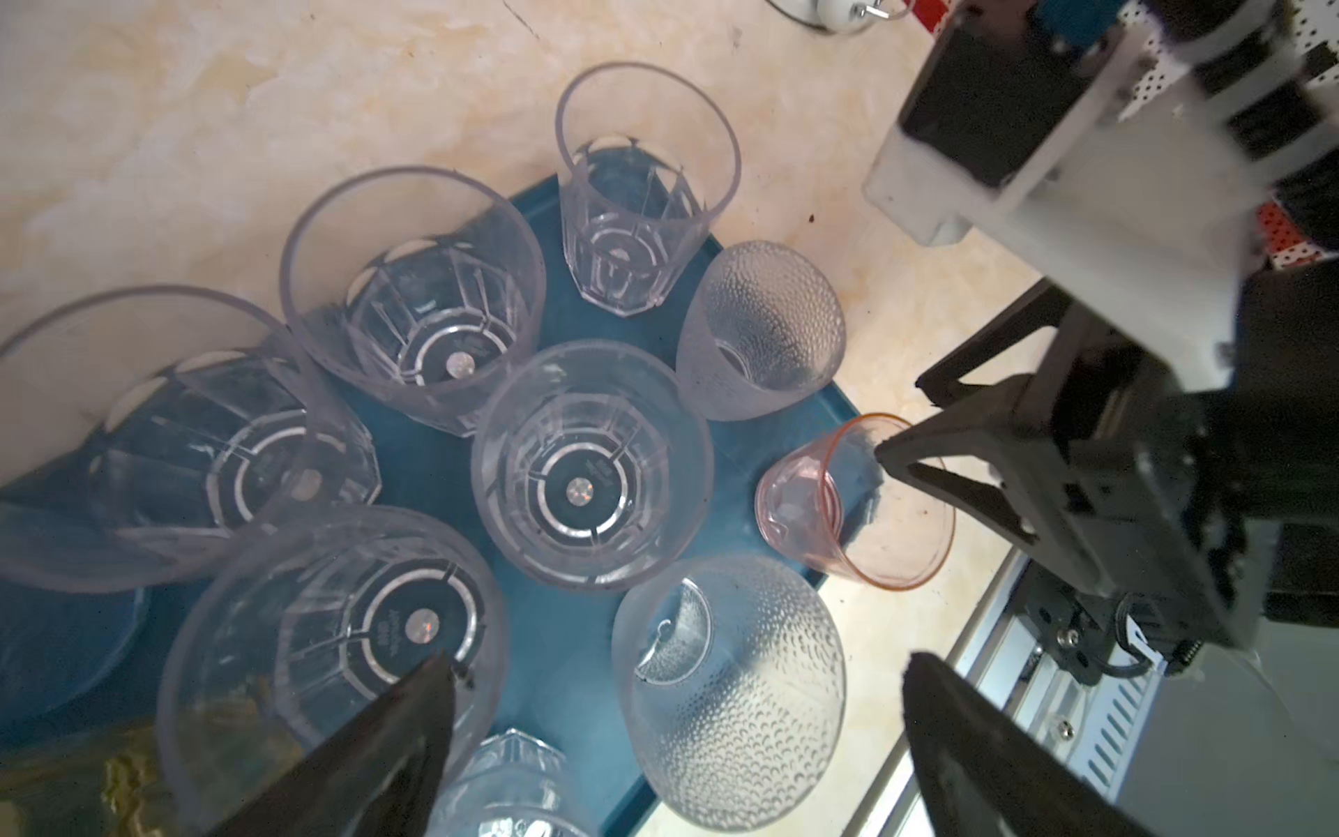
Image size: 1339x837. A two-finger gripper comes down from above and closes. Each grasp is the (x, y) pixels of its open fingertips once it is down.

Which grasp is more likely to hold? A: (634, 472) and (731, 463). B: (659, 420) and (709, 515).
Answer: A

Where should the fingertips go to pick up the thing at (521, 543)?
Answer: [[506, 649], [610, 501]]

